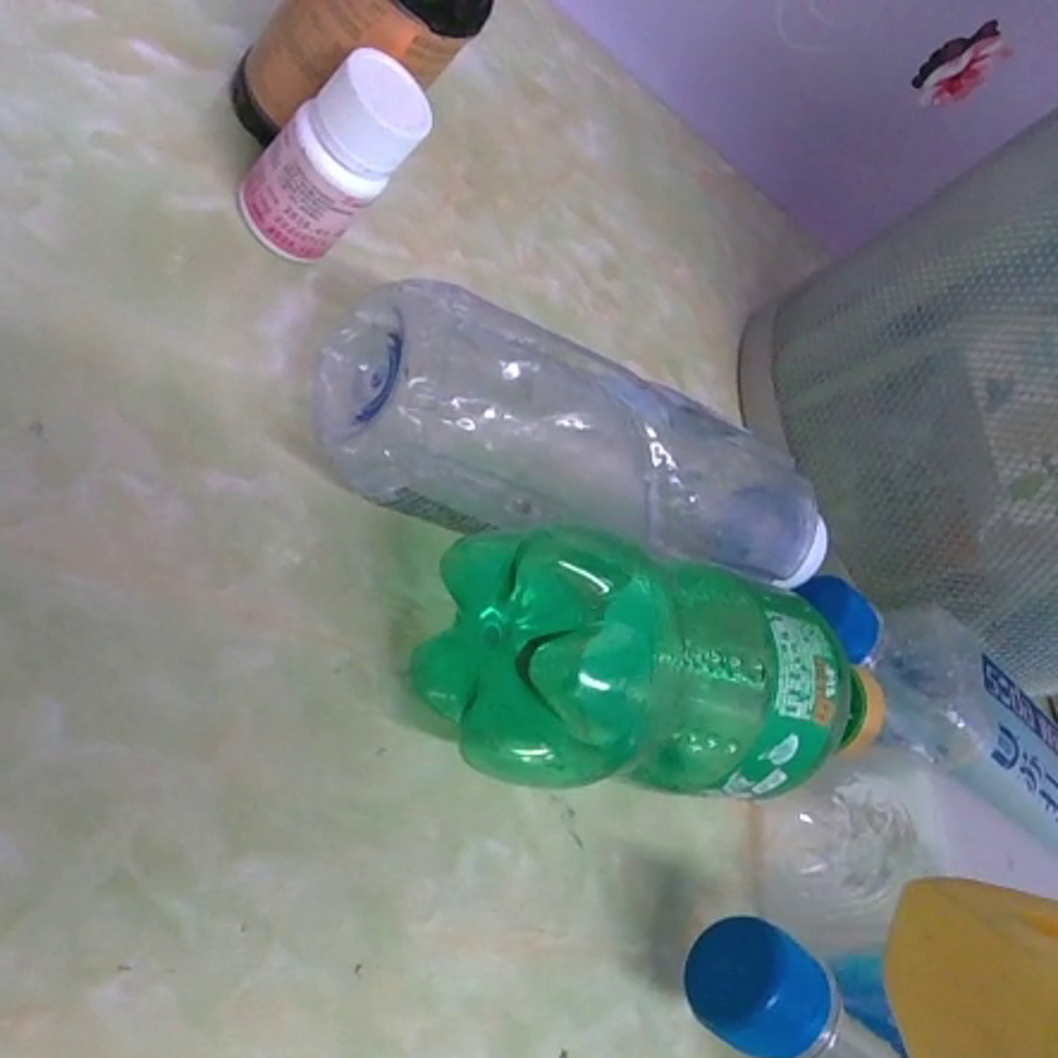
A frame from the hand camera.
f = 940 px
The true width of the green bottle at pixel (636, 672) is 2.1 inches.
When the bin at pixel (982, 457) and the blue-capped bottle at pixel (767, 989) are compared by distance to the camera, the closer is the blue-capped bottle.
The green bottle at pixel (636, 672) is at a depth of 7.8 inches.
